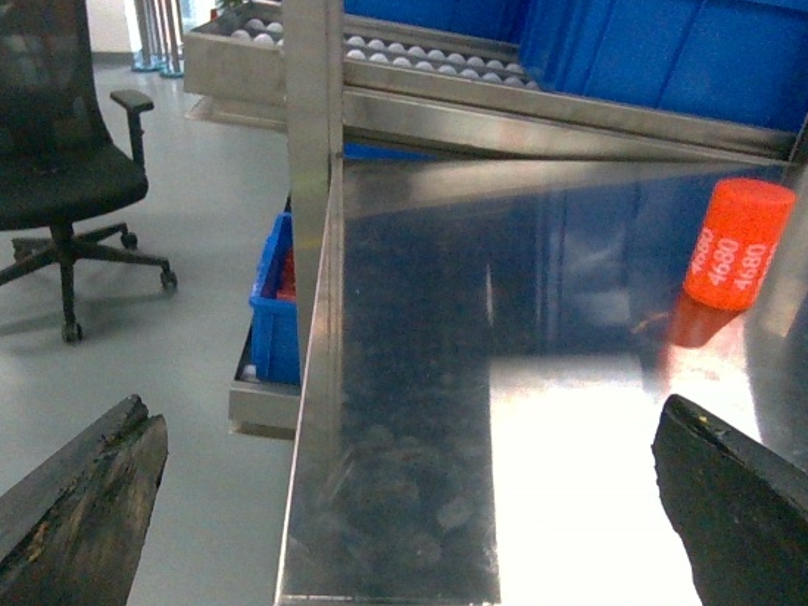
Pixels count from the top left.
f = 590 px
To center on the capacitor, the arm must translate right.
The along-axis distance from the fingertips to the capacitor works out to 286 mm.
